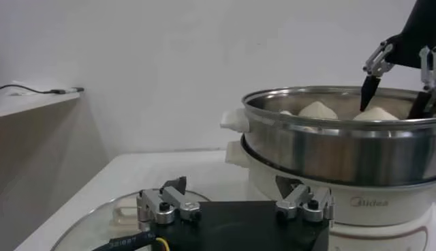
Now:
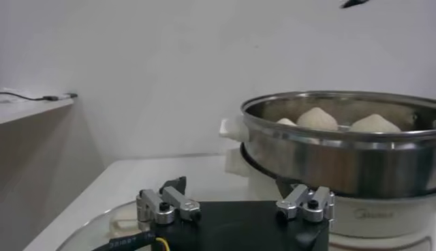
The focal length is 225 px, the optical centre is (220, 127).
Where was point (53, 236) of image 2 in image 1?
[59, 223]
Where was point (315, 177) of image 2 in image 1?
[312, 166]
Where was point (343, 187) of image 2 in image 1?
[340, 175]
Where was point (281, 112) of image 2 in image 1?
[283, 107]
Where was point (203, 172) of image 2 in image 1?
[205, 166]
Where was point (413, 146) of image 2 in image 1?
[410, 134]
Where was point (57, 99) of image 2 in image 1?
[64, 92]
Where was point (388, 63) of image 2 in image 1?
hidden
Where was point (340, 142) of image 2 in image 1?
[338, 131]
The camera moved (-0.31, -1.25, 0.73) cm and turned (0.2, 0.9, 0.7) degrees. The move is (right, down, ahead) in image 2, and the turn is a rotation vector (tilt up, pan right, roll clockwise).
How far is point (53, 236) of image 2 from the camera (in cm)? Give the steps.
Same point in image 1: (59, 223)
Lens distortion: small
Without the rotation = (59, 223) rotated by (-0.2, -0.9, -0.7) degrees = (55, 227)
Parallax in y = 227 - 236 = -9 px, too small to triangulate
Depth ≈ 41.2 cm
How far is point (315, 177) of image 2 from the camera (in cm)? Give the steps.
Same point in image 1: (312, 166)
Lens distortion: small
Without the rotation = (312, 166) rotated by (-0.2, -0.9, -0.7) degrees = (308, 165)
Parallax in y = 165 - 177 = -12 px
Pixels from centre = 165 - 127 = 38 px
Depth = (focal length × move down - pixels from centre × move ahead) / parallax = (225 × (-1.25) - 38 × 0.73) / (-12) = (-281.25 - 27.74) / (-12) = -308.99 / (-12) = 25.7 cm
